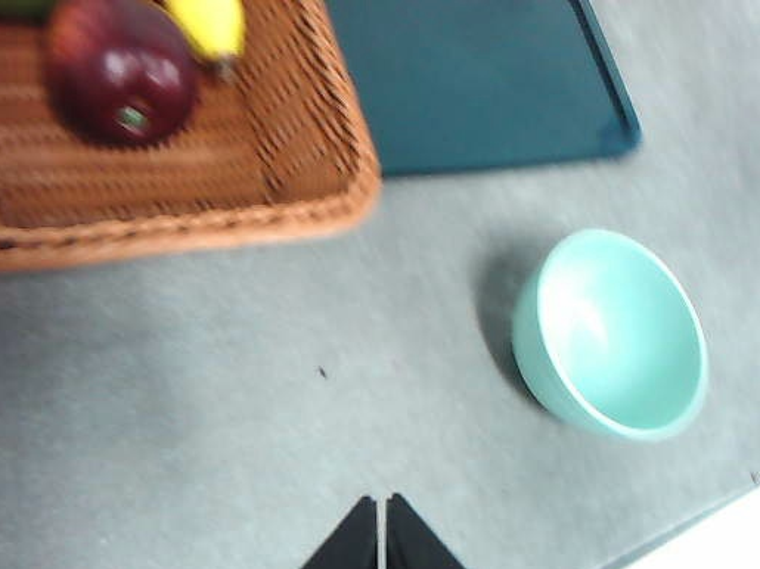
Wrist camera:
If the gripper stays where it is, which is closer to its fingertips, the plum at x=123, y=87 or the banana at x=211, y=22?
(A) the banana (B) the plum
B
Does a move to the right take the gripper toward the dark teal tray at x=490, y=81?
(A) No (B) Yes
B
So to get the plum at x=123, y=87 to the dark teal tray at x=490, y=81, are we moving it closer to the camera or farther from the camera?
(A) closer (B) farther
B
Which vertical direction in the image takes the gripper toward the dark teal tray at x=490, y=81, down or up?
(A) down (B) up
B
